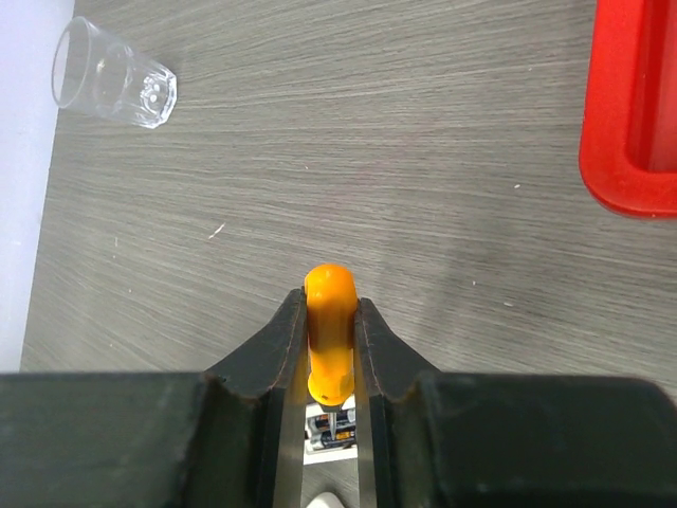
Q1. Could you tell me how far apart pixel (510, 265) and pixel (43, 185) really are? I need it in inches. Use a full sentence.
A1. The straight-line distance between pixel (510, 265) and pixel (43, 185) is 27.2 inches.

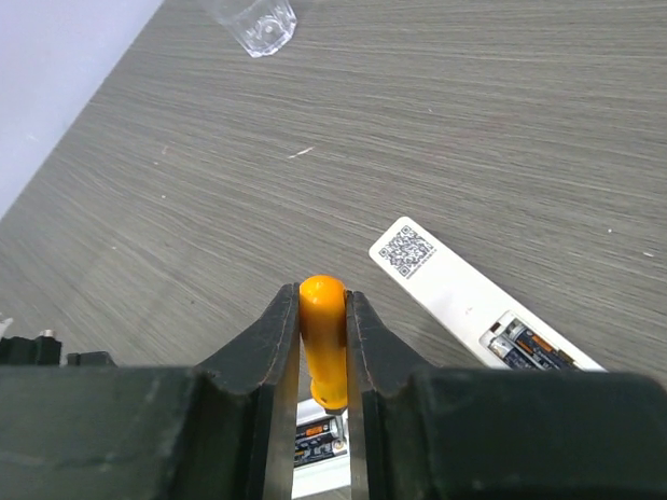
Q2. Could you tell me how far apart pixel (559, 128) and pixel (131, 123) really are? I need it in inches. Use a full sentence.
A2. The straight-line distance between pixel (559, 128) and pixel (131, 123) is 18.5 inches.

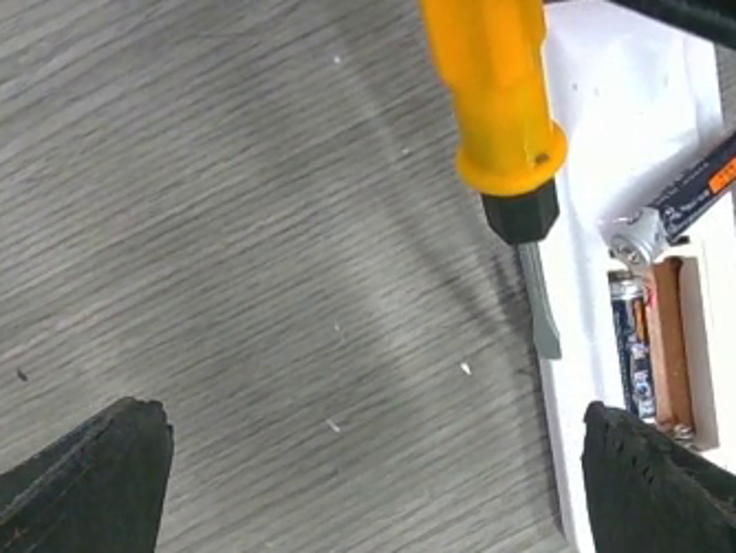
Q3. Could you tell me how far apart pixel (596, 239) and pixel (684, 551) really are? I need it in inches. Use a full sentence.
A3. The straight-line distance between pixel (596, 239) and pixel (684, 551) is 4.6 inches.

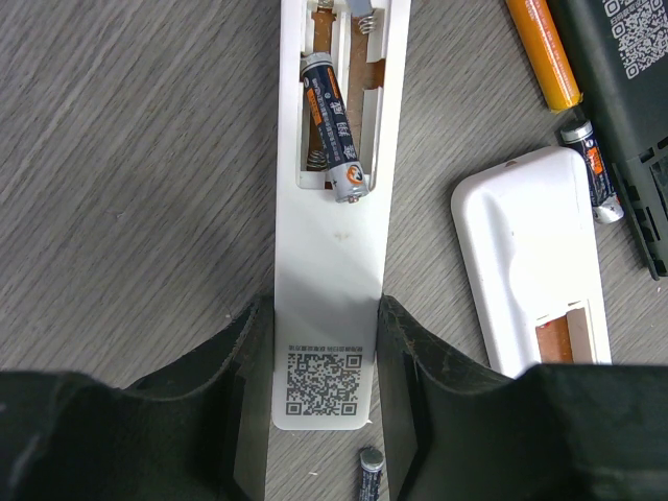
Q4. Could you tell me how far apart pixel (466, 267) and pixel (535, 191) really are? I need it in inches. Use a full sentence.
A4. The straight-line distance between pixel (466, 267) and pixel (535, 191) is 1.5 inches.

